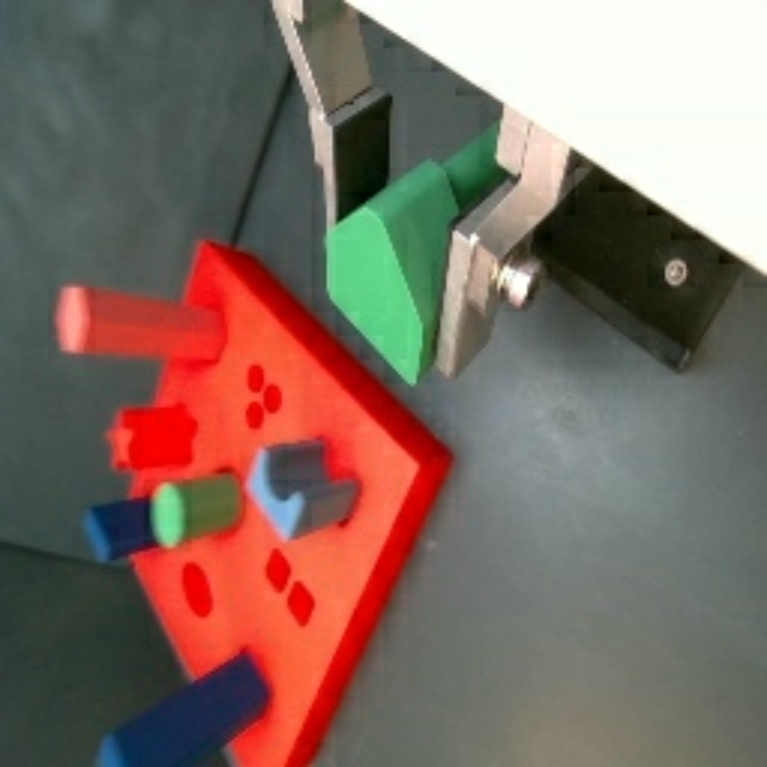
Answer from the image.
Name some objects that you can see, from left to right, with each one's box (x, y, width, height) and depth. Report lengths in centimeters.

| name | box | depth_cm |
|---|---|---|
| dark blue block | [84, 497, 72, 66] | 36.8 |
| dark blue block | [96, 653, 174, 114] | 28.5 |
| red peg board | [132, 243, 317, 524] | 32.6 |
| green cylinder | [150, 473, 93, 75] | 30.5 |
| light blue block | [246, 440, 114, 99] | 27.2 |

